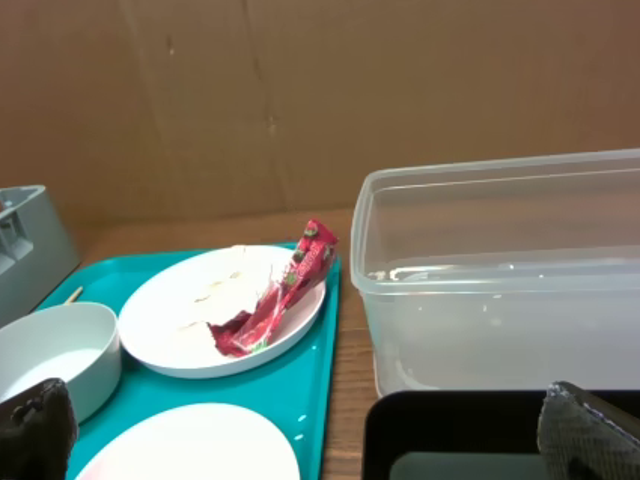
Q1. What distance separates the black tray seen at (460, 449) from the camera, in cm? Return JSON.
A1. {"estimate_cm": 29.3}

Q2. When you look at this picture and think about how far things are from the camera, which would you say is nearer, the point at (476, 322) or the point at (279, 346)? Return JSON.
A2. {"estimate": "point at (476, 322)"}

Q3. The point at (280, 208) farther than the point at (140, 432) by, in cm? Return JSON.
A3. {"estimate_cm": 34.7}

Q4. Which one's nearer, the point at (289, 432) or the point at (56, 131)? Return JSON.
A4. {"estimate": "point at (289, 432)"}

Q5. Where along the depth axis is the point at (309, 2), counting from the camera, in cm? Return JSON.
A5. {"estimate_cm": 53.0}

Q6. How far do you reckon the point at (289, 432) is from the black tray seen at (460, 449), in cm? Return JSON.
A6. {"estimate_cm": 10.7}

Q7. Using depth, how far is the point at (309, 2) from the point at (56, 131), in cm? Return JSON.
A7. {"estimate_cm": 37.7}

